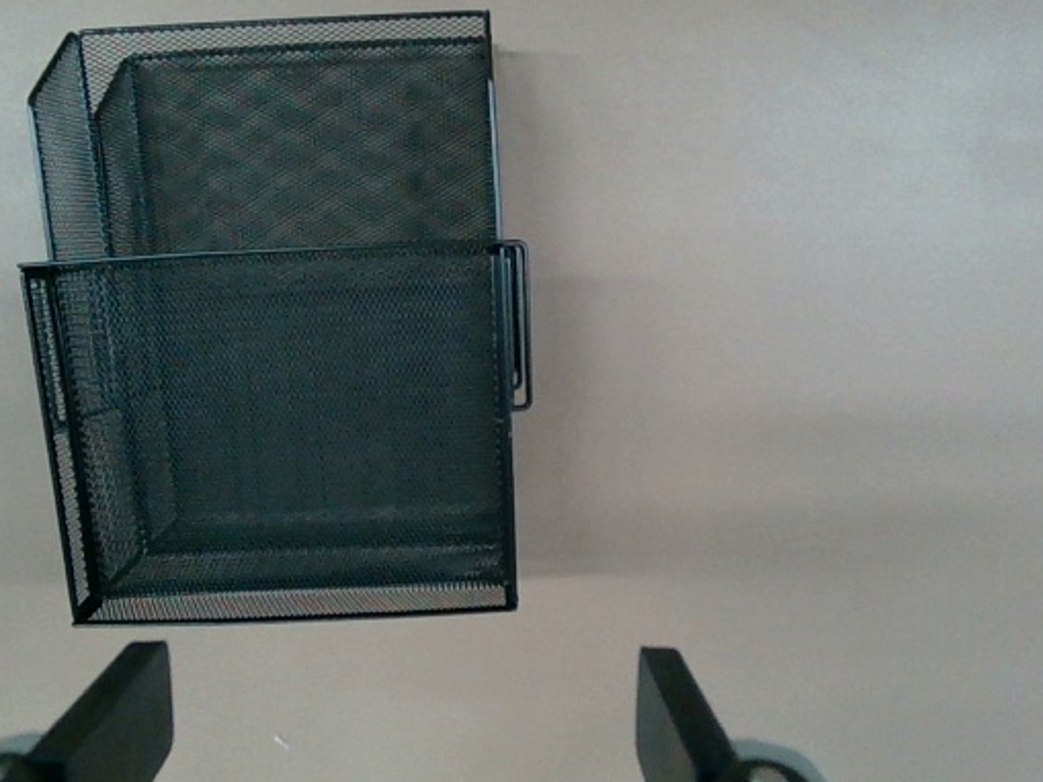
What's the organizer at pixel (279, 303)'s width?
My estimate is 26.2 centimetres.
